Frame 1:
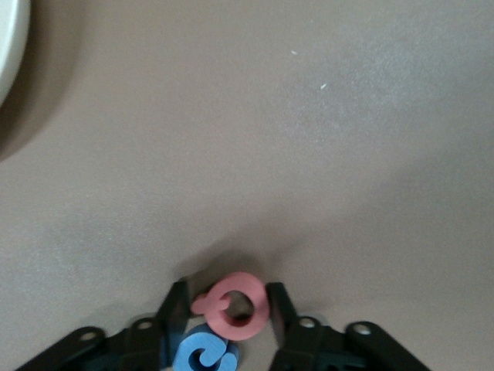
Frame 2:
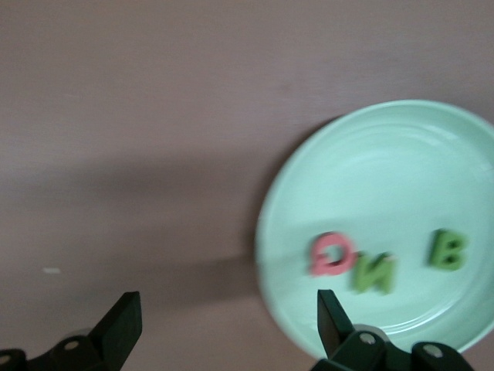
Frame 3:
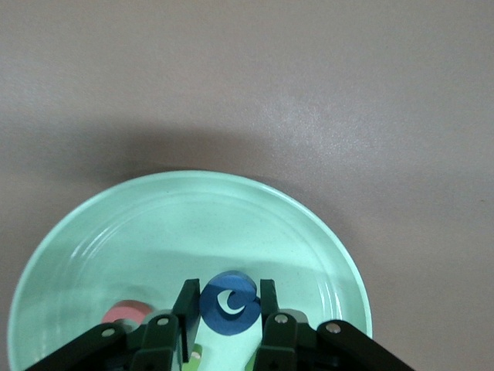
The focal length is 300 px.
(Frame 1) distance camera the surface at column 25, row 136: 157 mm.
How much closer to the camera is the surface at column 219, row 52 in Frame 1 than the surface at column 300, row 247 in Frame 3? 25 mm.
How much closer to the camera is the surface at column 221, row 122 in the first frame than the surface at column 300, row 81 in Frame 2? 60 mm.
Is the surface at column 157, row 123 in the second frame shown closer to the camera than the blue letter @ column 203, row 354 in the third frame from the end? No.
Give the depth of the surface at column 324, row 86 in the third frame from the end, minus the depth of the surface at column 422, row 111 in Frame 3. -26 mm.
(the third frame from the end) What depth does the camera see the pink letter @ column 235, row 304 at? 156 mm.
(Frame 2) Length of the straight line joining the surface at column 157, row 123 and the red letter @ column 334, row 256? 163 mm.
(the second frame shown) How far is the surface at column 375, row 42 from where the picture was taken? 211 mm.
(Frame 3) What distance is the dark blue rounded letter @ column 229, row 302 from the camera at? 152 mm.
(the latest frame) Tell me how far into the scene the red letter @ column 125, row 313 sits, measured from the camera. 174 mm.
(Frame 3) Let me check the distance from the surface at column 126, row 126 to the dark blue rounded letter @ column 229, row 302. 112 mm.
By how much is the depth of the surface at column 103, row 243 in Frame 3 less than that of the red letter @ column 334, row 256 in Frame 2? 56 mm.
